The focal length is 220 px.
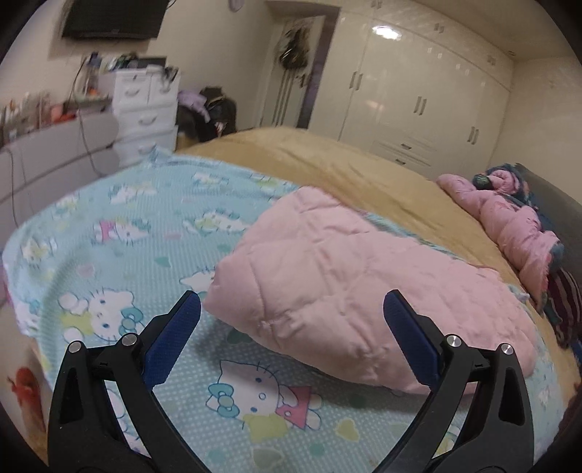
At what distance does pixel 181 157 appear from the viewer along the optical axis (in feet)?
2.00

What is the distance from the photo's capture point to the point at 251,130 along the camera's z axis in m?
1.20

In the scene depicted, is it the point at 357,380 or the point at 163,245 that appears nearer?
the point at 357,380

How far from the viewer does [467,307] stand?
23.8 cm

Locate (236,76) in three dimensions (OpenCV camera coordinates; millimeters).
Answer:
(-669, -1933, 2265)

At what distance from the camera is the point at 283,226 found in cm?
25.3

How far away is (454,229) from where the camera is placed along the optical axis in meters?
0.77

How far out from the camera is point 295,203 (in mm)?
358

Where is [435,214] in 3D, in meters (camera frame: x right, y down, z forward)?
(0.655, -0.079, 0.856)

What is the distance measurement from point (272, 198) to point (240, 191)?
0.08m

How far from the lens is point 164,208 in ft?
1.31

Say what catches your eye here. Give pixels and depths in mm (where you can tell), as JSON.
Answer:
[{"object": "tan bedspread", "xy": [327, 160]}, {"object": "cluttered grey counter", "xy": [54, 146]}, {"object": "light blue Hello Kitty sheet", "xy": [120, 233], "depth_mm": 309}, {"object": "pink quilted garment", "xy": [349, 287], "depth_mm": 232}]

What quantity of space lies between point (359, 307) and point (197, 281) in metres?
0.21

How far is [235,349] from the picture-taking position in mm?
229

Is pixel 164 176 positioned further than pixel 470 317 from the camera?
Yes

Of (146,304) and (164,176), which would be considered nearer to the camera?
(146,304)

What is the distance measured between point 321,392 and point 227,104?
7.744 ft

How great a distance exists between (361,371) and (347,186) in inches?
26.46
